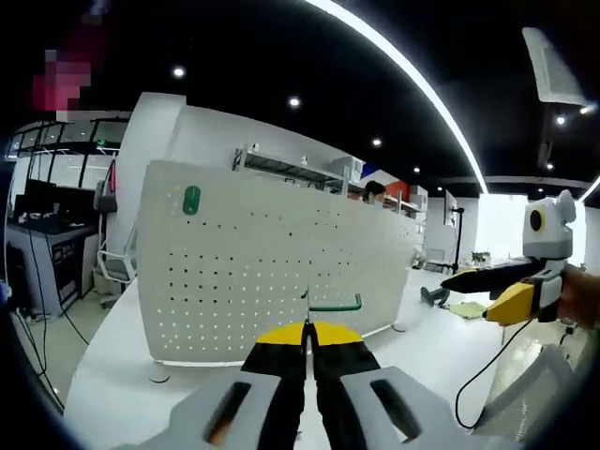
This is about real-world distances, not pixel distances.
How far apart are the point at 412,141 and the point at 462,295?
322.8 cm

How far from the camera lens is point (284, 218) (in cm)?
35.4

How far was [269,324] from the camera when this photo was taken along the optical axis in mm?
356

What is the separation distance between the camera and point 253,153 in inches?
81.46

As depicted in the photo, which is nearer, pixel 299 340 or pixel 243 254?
pixel 299 340

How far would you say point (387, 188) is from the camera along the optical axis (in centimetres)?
428.5

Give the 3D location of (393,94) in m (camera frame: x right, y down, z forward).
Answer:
(1.215, -1.866, 2.065)

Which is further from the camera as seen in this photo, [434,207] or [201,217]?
[434,207]

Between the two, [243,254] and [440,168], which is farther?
[440,168]

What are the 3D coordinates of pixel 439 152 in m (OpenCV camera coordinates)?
(2.771, -1.596, 3.185)

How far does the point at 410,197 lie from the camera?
4.701 meters

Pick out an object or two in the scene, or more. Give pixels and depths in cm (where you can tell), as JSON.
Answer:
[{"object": "green hook", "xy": [335, 307]}, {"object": "cable", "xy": [487, 365]}, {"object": "white pegboard", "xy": [280, 272], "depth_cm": 36.0}]

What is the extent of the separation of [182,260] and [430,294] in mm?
1001

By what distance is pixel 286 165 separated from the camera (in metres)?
2.480

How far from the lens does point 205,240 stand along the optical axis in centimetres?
28.8

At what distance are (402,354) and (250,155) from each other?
2.249 m

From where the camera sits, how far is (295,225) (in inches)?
14.43

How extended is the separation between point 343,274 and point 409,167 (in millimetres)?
4746
